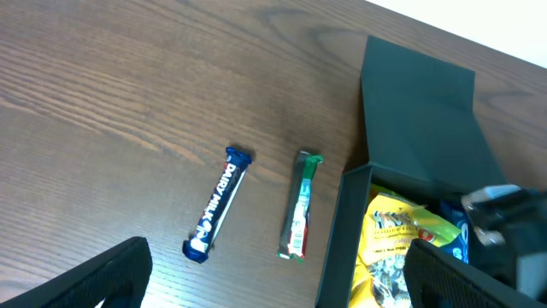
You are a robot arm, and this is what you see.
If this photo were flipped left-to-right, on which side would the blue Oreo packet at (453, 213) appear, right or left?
left

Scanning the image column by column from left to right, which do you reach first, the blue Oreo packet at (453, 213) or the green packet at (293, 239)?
the green packet

